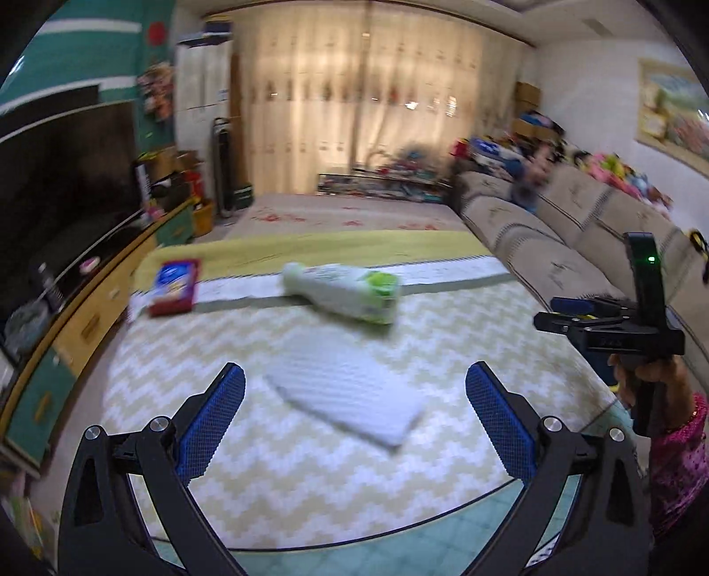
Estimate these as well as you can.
For this image, determine the depth of the zigzag-patterned tablecloth @ <275, 479>. (Unit: m) Roughly is fine. Reply in plain English.
=> The depth is 0.2 m.
Are the camera and the green label @ <383, 283> separated by more than 0.5 m?
=> Nope.
Determine the distance from the surface at <502, 114> to the green label @ <383, 283>. (Unit: m) Roughly is fine. Reply in plain English.
=> Around 3.1 m.
How far back from the lens is the surface at <278, 145> (m)? Roughly is fine. Reply in plain English.
=> 2.5 m from the camera.
What's the camera depth reading for the surface at <535, 138> (m)? Roughly is fine. Reply in plain English.
=> Approximately 1.8 m.
Is the surface at <514, 212> further away from the camera than the folded white tissue @ <350, 406>?
=> Yep.
How far off is the surface at <502, 114> from whoever took this picture (m)? Roughly is fine. Reply in plain English.
=> Depth: 2.2 m.
Which is the more faraway one, the surface at <185, 337> or the surface at <428, 193>? Reply in plain English.
=> The surface at <428, 193> is further.
